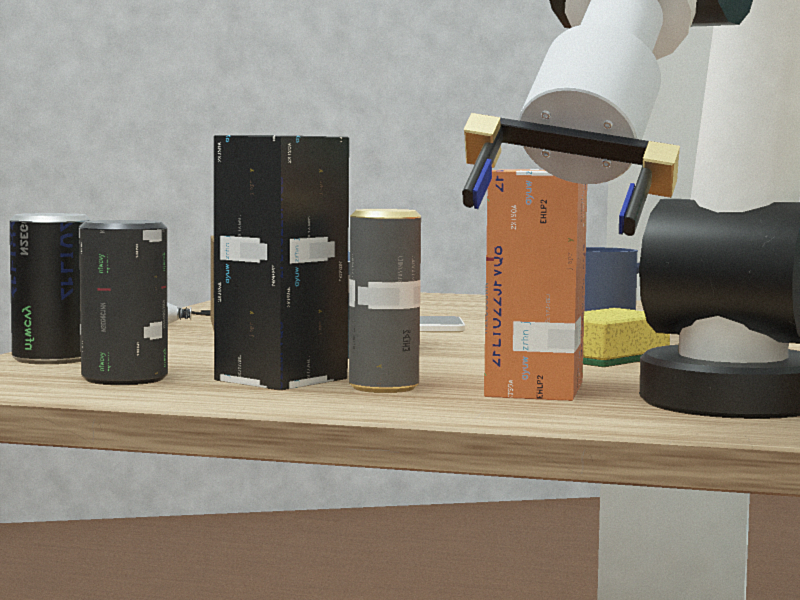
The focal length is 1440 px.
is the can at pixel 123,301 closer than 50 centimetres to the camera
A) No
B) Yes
A
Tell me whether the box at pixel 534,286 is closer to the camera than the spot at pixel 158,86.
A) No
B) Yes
B
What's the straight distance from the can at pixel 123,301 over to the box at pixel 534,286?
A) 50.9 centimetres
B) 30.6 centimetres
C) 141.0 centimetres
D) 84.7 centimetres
B
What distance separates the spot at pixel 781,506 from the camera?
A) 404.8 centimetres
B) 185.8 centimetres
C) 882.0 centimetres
A
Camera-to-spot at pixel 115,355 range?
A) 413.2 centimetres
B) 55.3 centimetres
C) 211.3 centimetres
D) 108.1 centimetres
D
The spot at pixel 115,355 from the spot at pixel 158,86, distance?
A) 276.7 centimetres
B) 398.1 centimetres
A
